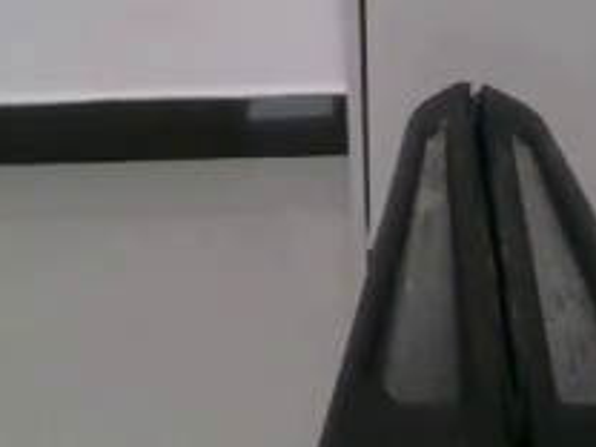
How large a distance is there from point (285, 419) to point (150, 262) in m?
0.216

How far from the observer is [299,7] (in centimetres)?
89.7

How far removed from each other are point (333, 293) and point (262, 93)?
23.0 centimetres

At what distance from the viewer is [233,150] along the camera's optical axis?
3.262ft

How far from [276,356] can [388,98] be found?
31.1 centimetres

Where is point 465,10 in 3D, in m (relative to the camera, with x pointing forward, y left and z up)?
(0.566, -0.104, 0.133)

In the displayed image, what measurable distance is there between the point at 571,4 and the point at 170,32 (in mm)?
468

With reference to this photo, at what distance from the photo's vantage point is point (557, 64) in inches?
23.41

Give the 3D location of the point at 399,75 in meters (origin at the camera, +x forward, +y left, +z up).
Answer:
(0.600, -0.066, 0.097)

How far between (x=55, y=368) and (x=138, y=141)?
0.259m

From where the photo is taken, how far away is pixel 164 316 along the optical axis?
872 millimetres

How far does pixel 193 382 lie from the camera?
82.6 centimetres

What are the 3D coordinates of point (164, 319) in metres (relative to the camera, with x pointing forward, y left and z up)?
(0.870, 0.119, -0.085)

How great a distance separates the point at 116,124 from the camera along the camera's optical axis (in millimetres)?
977

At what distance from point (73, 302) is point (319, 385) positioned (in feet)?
0.809

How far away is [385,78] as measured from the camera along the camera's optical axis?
1.972ft

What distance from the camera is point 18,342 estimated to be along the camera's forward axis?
2.840ft

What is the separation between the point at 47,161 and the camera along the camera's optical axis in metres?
1.008
